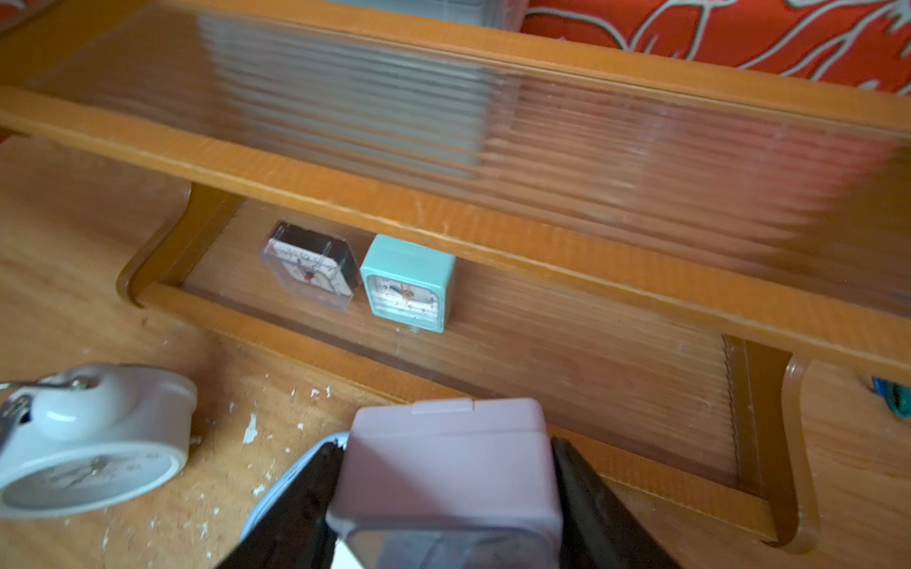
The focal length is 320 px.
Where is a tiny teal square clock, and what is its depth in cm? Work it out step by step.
Position in the image: (406, 273)
Edges: (360, 270), (450, 295)
Span in the image = sqrt((450 - 360)**2 + (295 - 270)**2) = 93 px
Actual span ~ 6.3 cm
Depth = focal length * actual span / span in the image = 320 * 6.3 / 93 = 21.7 cm
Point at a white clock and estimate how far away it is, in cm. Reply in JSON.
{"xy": [93, 425], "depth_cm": 16.0}
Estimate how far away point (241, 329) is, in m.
0.25
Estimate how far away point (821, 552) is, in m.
0.20
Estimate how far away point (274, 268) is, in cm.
24.5
